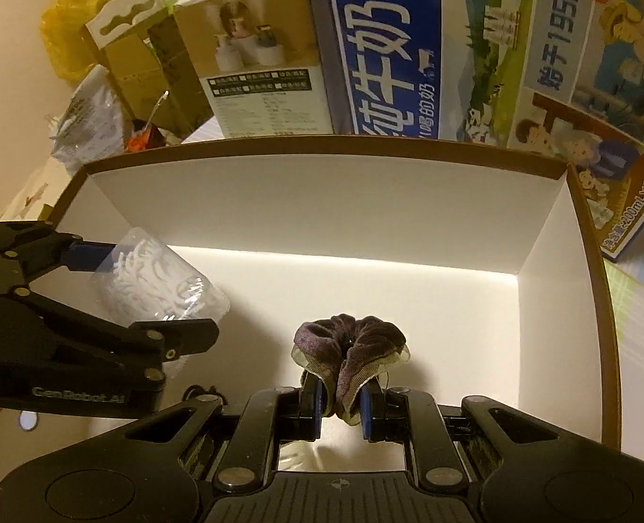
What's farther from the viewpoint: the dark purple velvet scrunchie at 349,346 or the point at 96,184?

That would be the point at 96,184.

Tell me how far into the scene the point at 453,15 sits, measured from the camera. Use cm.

Looks like 17.5 centimeters.

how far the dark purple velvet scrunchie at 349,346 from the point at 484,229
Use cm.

Around 13.0 centimeters.

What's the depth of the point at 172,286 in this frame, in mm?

That's 175 millimeters.

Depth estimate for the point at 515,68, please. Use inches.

It's about 7.0 inches away.

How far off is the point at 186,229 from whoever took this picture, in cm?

28.2 centimeters.

